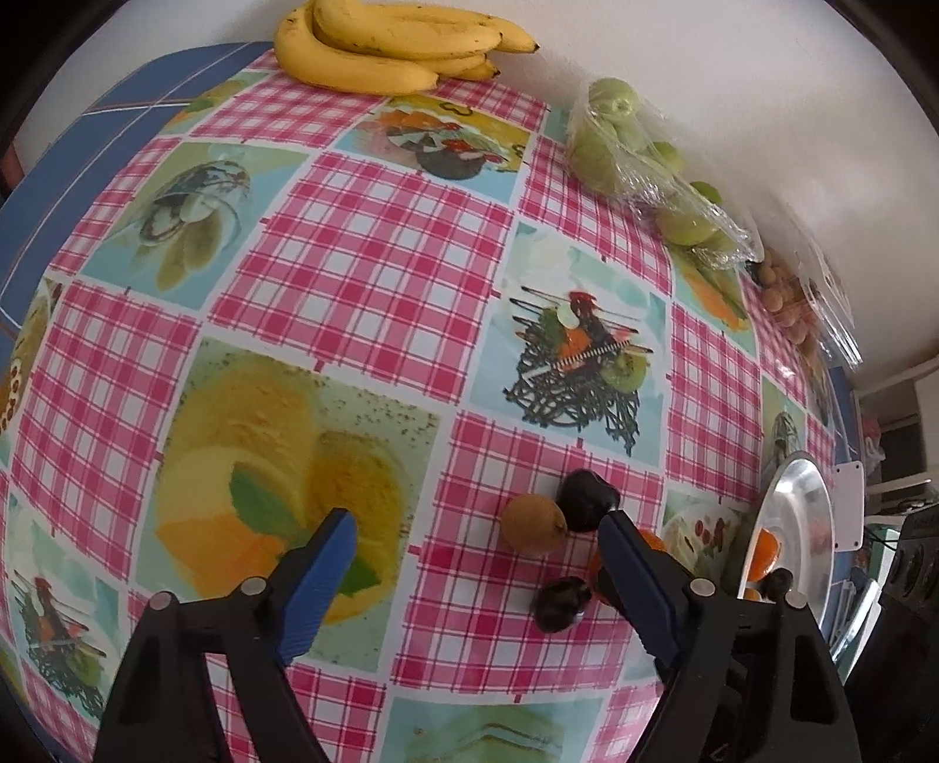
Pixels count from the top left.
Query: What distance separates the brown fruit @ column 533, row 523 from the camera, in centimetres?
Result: 13.1 centimetres
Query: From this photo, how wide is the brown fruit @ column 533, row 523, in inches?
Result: 1.0 inches
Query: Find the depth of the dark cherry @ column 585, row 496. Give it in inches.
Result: 5.6 inches
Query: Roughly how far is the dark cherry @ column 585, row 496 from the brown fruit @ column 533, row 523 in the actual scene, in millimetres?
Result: 27 millimetres
